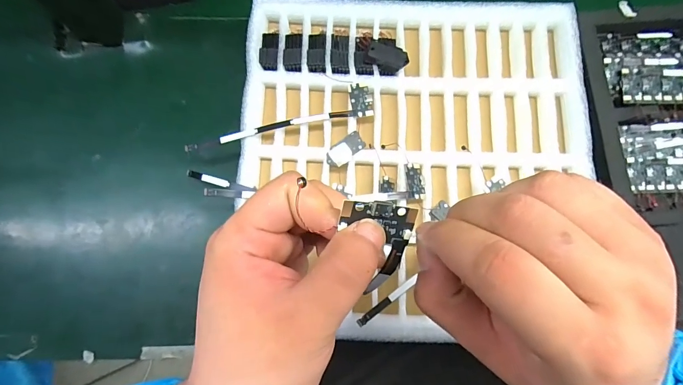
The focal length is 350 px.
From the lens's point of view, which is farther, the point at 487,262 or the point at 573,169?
the point at 573,169

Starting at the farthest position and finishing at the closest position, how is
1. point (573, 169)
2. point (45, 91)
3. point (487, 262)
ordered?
point (45, 91) → point (573, 169) → point (487, 262)

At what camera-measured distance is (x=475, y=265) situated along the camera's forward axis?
12.3cm

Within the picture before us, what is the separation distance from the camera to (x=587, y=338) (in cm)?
11.3

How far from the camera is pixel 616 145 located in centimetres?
37.6

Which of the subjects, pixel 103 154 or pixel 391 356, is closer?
pixel 391 356

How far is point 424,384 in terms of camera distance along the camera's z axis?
271mm

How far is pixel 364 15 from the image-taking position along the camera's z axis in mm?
372

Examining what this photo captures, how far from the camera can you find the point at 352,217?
0.508 ft

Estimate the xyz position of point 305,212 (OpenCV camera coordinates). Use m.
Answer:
(-0.016, 0.009, 0.157)

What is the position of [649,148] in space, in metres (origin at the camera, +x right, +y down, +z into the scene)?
(0.337, -0.048, 0.382)

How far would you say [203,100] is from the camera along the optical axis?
42.4 cm

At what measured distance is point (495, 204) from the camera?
133 millimetres

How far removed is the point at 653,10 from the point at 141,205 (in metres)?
0.653

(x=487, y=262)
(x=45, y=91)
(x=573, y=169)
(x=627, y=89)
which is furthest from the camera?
(x=45, y=91)

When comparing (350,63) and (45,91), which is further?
(45,91)

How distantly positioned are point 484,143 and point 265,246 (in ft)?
0.932

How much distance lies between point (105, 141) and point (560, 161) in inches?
19.58

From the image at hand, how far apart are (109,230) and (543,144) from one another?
0.476 meters

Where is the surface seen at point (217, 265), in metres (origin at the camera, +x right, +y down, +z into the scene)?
(-0.056, 0.033, 0.157)

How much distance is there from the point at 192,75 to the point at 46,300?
11.71 inches

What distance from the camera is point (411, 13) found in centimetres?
37.2

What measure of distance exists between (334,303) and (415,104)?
28.5cm
